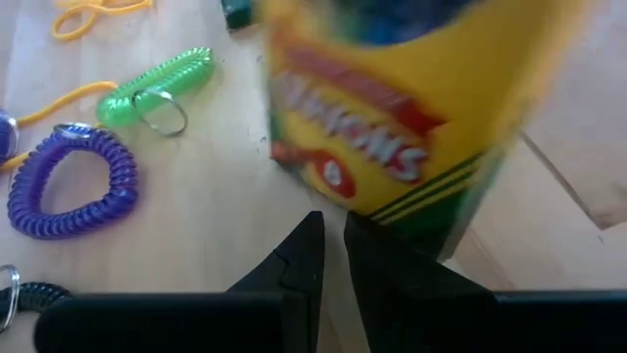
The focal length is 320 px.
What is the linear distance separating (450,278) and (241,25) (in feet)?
0.505

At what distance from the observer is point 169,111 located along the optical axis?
0.148m

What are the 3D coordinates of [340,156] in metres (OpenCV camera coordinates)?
(0.008, -0.005, 0.090)

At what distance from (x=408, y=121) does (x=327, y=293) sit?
61 mm

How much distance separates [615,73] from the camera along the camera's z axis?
12.2cm

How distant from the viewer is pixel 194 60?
5.91 inches

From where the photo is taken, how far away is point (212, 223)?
0.121 metres

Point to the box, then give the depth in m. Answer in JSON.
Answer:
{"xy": [393, 127], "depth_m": 0.072}

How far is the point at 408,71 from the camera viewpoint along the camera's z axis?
61 millimetres

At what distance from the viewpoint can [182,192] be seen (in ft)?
0.422

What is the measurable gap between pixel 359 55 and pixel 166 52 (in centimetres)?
13.7

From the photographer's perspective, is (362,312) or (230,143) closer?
(362,312)

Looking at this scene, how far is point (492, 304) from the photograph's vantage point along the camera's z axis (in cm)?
3.7

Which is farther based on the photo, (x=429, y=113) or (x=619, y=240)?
(x=619, y=240)

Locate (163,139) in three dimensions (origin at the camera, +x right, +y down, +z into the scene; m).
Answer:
(-0.066, -0.015, 0.141)

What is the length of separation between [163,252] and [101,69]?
0.115 metres

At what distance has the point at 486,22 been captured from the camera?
4.8 cm

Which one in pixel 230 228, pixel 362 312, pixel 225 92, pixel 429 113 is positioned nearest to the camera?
pixel 429 113
